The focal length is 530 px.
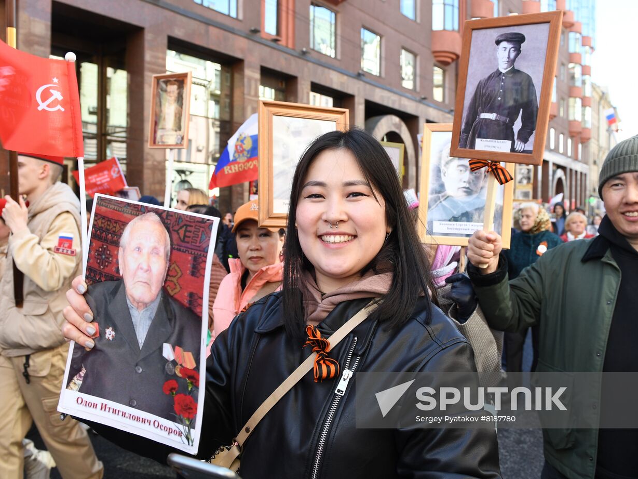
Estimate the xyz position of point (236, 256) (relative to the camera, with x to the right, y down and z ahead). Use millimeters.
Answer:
(-870, 178, 5612)

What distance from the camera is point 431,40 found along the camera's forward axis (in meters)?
23.6

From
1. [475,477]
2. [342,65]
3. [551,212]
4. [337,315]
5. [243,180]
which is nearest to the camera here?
[475,477]

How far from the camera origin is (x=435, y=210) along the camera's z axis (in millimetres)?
3174

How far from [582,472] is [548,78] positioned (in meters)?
1.62

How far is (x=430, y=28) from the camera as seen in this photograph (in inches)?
928

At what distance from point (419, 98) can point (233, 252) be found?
19177 millimetres

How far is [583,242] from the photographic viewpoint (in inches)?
98.7

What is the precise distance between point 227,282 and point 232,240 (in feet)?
7.93

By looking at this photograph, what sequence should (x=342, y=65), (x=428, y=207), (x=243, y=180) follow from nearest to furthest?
(x=428, y=207), (x=243, y=180), (x=342, y=65)

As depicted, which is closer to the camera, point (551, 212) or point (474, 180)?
point (474, 180)

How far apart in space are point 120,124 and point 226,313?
1145 centimetres

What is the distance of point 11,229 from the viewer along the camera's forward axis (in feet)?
9.73

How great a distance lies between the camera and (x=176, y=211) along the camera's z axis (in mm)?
1577

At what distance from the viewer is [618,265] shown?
2.29 m

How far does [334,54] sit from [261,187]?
1691cm

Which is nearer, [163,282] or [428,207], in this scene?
[163,282]

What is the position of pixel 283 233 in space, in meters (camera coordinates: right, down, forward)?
(-0.26, -0.04, 3.86)

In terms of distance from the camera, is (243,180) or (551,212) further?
(551,212)

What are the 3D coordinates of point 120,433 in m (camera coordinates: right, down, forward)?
(-0.59, 0.58, 1.59)

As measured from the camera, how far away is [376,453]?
1.30 m

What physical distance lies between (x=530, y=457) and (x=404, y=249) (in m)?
3.71

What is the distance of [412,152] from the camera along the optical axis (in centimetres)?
2196
